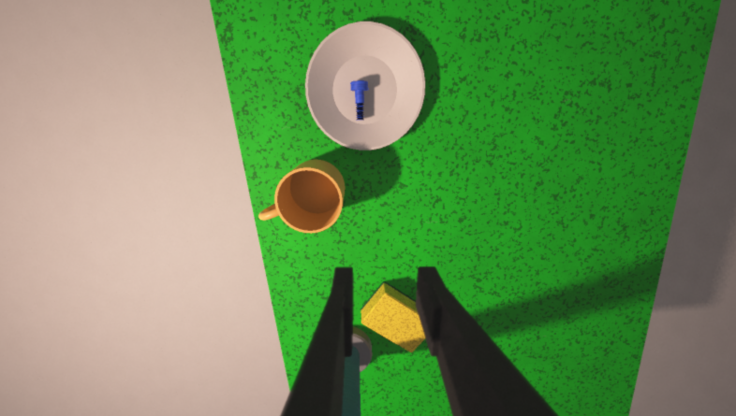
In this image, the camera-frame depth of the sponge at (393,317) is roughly 46.6 cm.
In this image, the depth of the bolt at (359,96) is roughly 39.1 cm.
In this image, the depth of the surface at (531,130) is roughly 43.2 cm.
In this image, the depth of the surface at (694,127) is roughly 106.8 cm.
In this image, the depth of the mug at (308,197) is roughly 44.3 cm.
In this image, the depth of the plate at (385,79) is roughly 40.2 cm.
